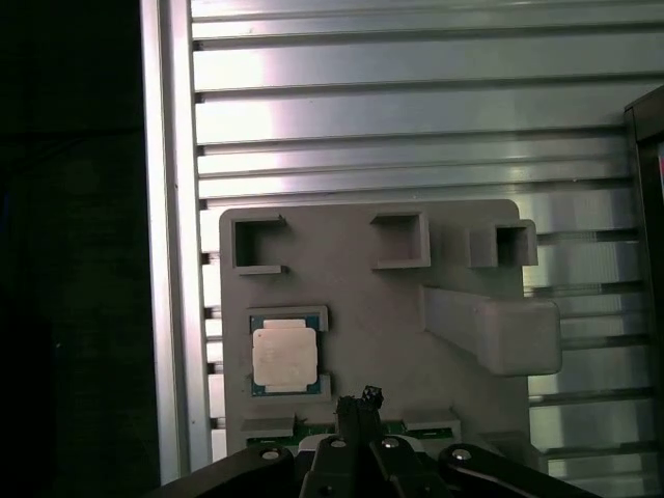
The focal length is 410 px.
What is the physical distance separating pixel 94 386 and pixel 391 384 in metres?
1.102

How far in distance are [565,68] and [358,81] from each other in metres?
0.159

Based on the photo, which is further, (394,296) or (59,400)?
(59,400)

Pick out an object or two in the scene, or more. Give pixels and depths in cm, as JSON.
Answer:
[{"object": "fixture", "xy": [353, 311], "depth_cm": 29.5}]

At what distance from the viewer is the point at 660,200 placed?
0.951ft

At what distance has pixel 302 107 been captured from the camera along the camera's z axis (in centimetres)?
30.5

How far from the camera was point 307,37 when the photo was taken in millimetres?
307

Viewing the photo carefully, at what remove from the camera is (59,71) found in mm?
1131

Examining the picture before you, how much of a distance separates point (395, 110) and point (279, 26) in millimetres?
108

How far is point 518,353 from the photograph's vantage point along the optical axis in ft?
0.513

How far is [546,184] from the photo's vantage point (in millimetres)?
308

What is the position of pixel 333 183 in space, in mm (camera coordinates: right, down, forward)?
(2, -53, 304)

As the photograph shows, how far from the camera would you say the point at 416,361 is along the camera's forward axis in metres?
0.295

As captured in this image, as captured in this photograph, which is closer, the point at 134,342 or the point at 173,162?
the point at 173,162

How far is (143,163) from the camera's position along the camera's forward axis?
3.718ft

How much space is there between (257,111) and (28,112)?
1.179 meters

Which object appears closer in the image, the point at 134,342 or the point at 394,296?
the point at 394,296

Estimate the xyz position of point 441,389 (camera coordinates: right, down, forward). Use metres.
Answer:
(0.079, 0.097, 0.294)
